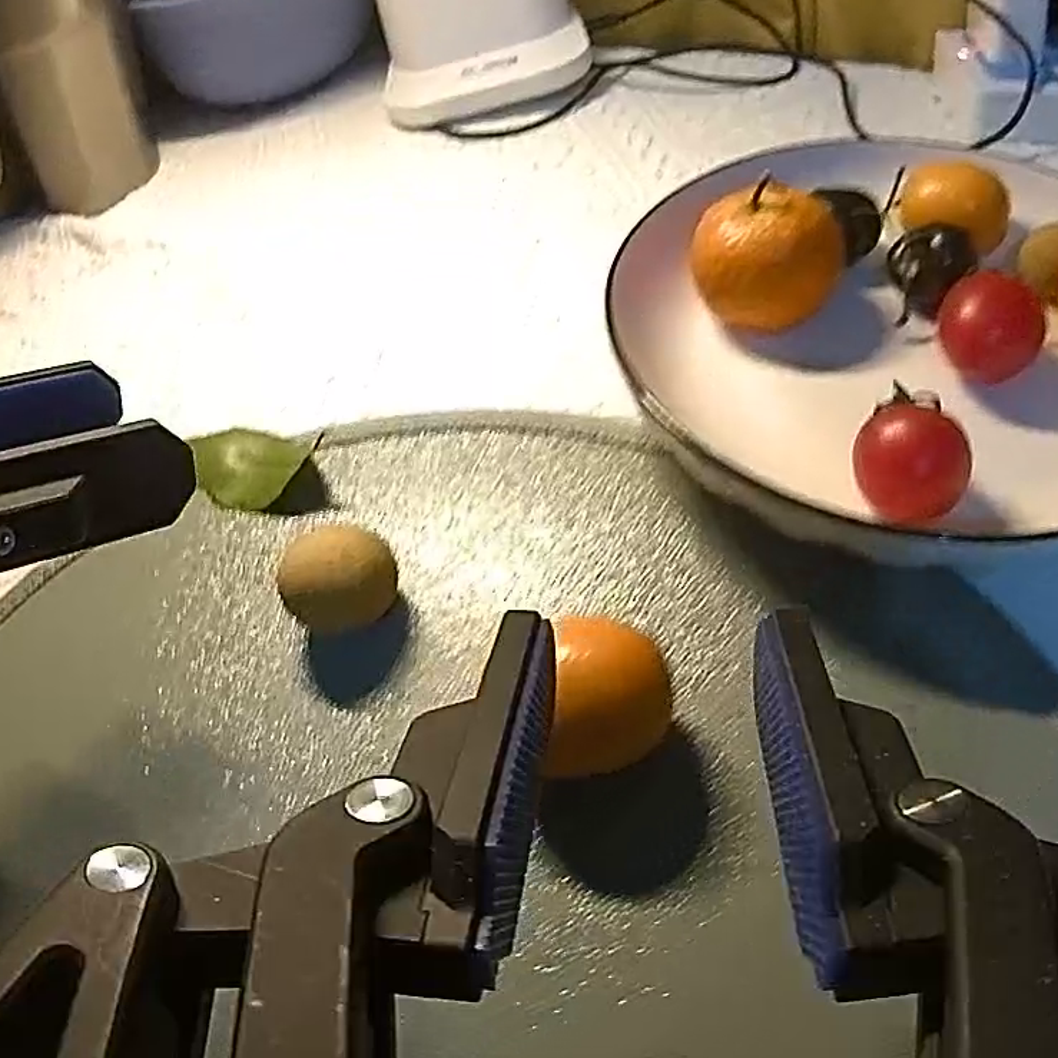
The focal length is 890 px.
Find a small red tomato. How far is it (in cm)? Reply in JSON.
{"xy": [915, 466], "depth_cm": 18.8}
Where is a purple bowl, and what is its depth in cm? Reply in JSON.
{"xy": [254, 39], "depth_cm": 37.5}
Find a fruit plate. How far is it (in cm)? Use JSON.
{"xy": [763, 414], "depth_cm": 23.2}
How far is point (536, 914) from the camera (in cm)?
14.6
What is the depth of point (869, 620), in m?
0.189
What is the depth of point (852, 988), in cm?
6.3
